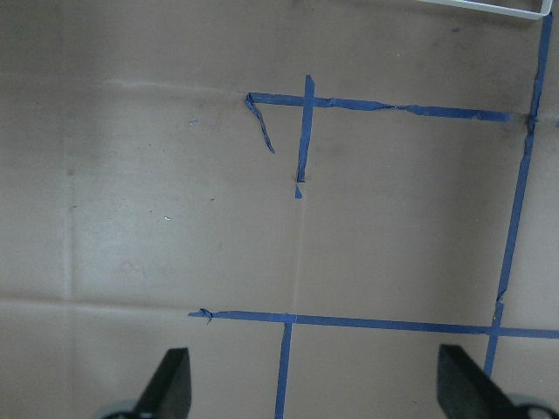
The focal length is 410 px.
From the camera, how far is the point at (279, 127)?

42.8 centimetres

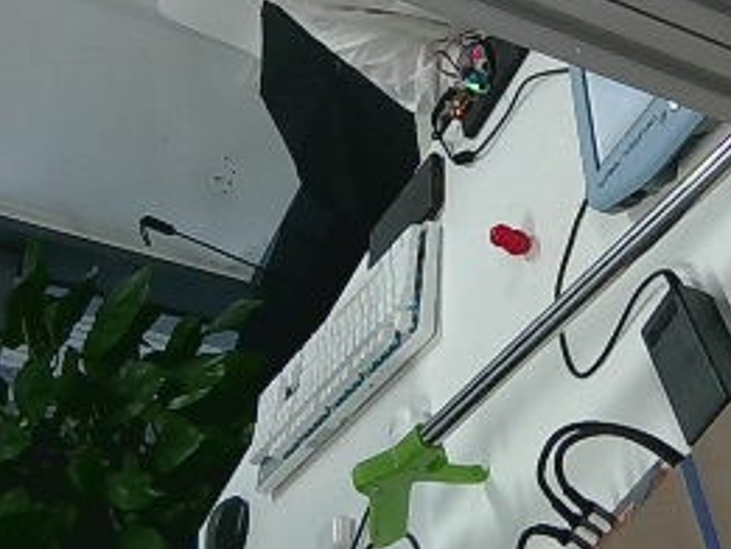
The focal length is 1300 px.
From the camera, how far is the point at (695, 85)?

48.9 centimetres

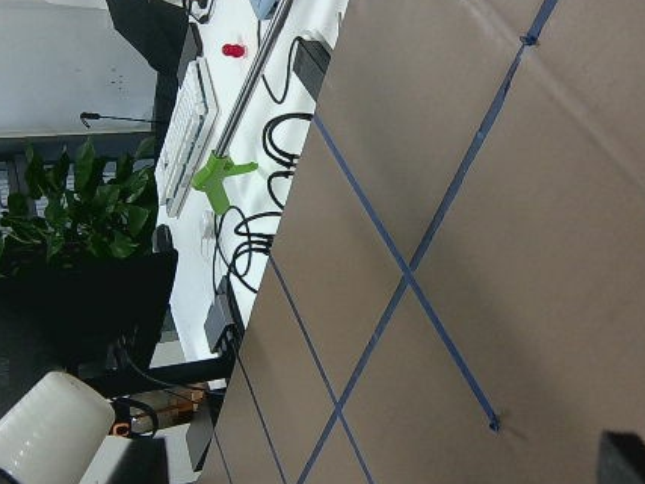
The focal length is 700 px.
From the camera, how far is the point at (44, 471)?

47.0 centimetres

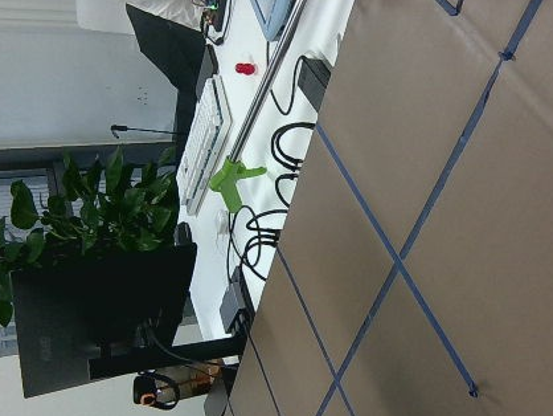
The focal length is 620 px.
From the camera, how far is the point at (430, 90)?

57.3 centimetres

